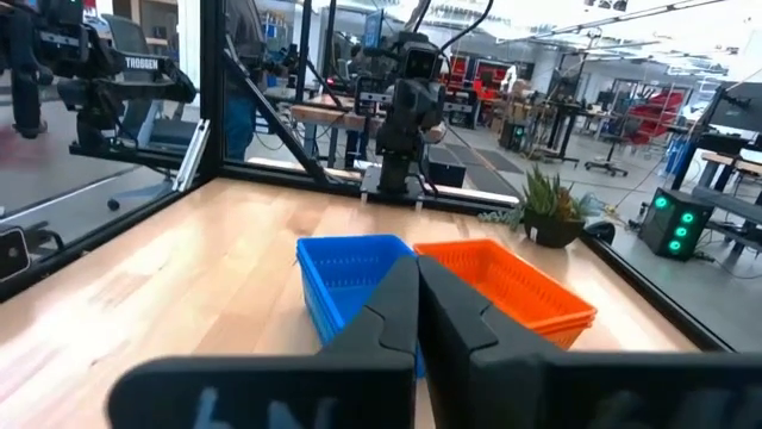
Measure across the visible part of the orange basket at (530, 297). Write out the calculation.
Actual size ≈ 16.0 cm
Edges: (447, 242), (581, 331)
Size in pixels = √((581 − 447)² + (331 − 242)²) = 161 px
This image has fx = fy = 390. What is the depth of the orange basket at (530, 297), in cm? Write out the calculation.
Depth = focal length × actual size / size in pixels = 390 × 16.0 / 161 = 38.8 cm
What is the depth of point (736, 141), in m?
3.34
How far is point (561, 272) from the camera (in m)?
0.58
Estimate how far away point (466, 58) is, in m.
5.21
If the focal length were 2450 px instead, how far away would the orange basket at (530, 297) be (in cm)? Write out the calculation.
Depth = focal length × actual size / size in pixels = 2450 × 16.0 / 161 = 243.5 cm
